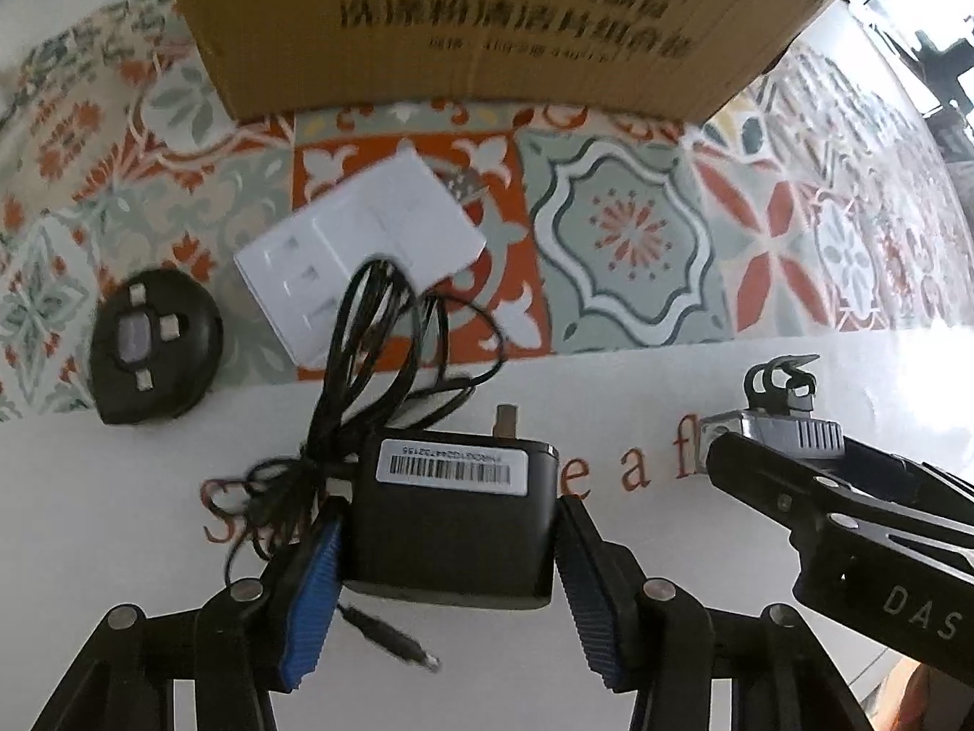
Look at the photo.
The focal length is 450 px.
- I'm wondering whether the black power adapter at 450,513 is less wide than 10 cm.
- yep
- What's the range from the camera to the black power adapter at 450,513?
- 10 cm
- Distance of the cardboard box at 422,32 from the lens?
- 12 cm
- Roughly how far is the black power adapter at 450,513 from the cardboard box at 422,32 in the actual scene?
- 15 cm
